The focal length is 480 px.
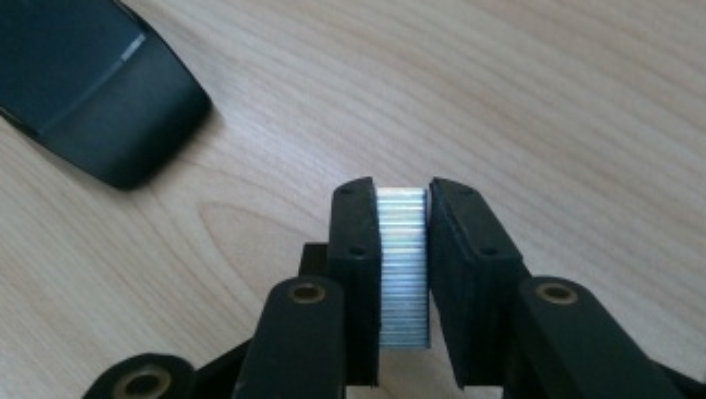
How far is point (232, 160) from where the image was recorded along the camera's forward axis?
0.147 meters

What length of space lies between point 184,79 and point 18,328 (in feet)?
0.280

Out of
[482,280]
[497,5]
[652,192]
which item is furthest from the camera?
[497,5]

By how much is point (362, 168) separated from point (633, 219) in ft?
0.259

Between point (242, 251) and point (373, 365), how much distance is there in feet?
0.225

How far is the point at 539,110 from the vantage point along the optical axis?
0.145 m

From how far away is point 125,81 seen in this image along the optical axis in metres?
0.139

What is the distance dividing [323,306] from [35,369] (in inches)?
4.31

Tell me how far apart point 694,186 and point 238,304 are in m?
0.135

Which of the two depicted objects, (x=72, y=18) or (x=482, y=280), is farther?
(x=72, y=18)

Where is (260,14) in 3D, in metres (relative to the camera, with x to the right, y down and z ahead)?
(-0.032, -0.064, 0.163)

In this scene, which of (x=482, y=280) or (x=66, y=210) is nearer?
(x=482, y=280)

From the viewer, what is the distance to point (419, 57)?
6.03 inches

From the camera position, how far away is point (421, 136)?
14.5 centimetres

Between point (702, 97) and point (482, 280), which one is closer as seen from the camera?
point (482, 280)

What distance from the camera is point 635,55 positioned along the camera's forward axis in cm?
14.8

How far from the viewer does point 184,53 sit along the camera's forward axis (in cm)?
16.0

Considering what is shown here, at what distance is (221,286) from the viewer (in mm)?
136

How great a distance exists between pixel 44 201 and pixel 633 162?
0.179 meters

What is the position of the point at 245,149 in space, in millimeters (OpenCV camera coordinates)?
(-33, -16, 148)

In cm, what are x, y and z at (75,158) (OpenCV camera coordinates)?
(-7.9, -1.2, 13.5)

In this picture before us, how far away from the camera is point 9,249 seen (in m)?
0.143

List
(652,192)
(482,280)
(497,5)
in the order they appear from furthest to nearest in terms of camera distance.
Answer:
(497,5) → (652,192) → (482,280)
